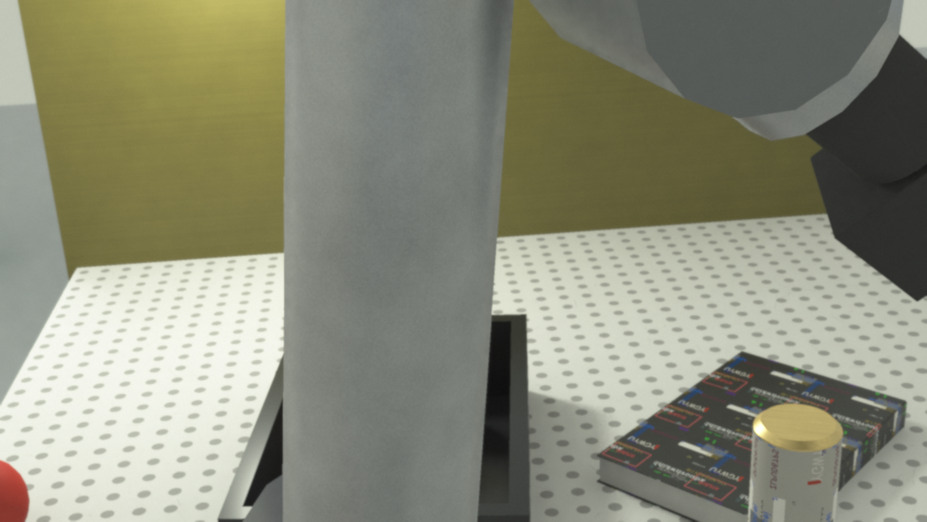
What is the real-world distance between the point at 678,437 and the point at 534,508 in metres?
0.130

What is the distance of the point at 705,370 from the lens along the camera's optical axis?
1.086 m

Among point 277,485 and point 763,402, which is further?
point 763,402

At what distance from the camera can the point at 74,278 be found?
1355mm

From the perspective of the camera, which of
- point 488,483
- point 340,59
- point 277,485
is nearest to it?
point 340,59

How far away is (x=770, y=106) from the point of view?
40.6 centimetres

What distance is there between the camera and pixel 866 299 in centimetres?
120.9

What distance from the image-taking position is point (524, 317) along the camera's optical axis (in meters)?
1.031

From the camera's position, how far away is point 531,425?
1010mm

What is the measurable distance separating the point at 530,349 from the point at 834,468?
44.6 cm

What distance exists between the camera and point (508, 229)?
141.0cm

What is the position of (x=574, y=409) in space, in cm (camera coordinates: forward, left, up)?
(103.0, -9.5, -12.7)

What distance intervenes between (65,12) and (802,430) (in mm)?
908

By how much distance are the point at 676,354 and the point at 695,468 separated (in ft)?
0.774

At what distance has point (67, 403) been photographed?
3.546ft

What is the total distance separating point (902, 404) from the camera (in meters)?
0.968

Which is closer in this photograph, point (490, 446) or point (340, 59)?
point (340, 59)

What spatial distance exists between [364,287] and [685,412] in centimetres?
62.3

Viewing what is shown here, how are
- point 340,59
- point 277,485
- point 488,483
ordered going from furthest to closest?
point 488,483, point 277,485, point 340,59

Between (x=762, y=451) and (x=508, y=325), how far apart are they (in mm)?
335

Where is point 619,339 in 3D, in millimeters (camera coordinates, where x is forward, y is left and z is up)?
(1151, -149, -75)

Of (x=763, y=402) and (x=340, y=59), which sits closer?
(x=340, y=59)

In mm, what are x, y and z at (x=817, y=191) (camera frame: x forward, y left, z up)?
(1425, -419, 83)
